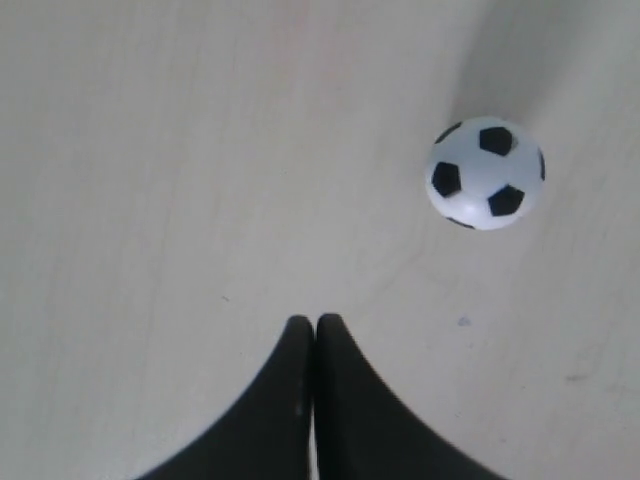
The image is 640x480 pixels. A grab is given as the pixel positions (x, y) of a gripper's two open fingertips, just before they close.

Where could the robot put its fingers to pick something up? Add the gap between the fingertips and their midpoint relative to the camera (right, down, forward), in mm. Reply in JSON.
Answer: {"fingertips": [[416, 228], [530, 93]], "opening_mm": 57, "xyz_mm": [51, -19, 166]}

